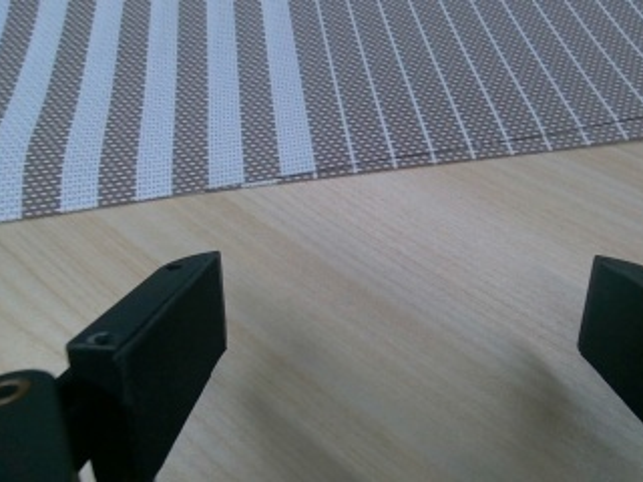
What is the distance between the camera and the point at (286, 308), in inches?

Estimated at 4.7 inches.

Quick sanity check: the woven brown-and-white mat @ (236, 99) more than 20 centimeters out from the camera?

no

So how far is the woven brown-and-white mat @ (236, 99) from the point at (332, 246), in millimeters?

About 71 millimeters apart.

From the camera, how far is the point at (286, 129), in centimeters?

Looks like 15.1 centimeters.

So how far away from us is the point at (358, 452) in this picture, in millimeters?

99 millimeters.

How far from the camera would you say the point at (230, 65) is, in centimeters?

It's about 17.0 centimeters away.

